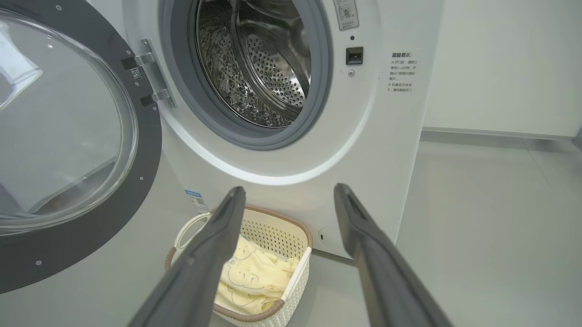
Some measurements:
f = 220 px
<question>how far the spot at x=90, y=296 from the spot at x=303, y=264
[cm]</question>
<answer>58.2 cm</answer>
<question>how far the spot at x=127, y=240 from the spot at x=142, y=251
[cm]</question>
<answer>9.2 cm</answer>
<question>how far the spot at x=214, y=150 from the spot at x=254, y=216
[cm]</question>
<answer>18.6 cm</answer>
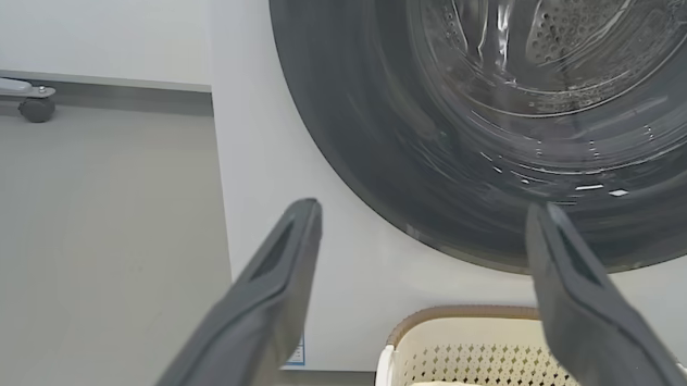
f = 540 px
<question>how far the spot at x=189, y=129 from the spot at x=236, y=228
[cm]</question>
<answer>64.0 cm</answer>
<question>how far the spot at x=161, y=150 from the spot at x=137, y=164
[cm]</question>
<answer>5.4 cm</answer>
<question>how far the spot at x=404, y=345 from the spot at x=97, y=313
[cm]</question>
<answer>41.1 cm</answer>
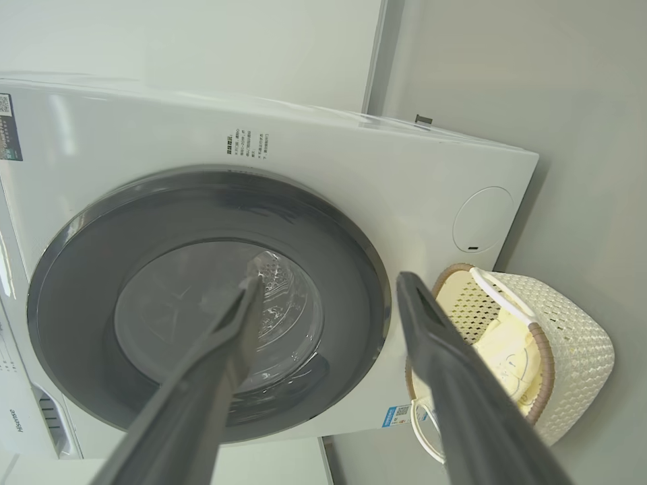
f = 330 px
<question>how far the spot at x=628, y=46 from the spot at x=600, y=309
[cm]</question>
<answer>33.1 cm</answer>
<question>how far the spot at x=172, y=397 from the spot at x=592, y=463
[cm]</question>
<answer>56.0 cm</answer>
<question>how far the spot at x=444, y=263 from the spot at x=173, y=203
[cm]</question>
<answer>38.8 cm</answer>
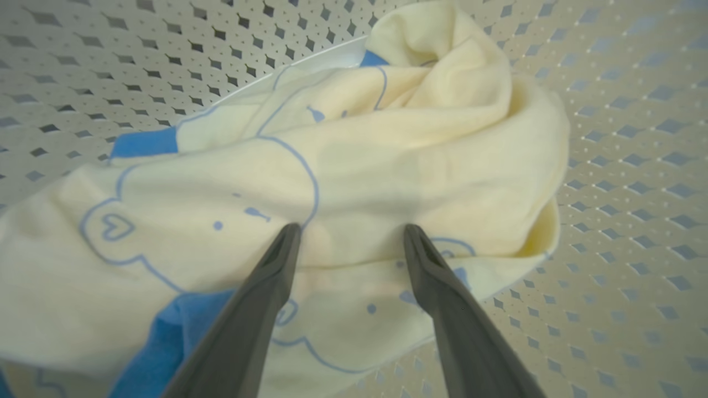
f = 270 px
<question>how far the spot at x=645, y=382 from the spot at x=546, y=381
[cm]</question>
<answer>4.2 cm</answer>
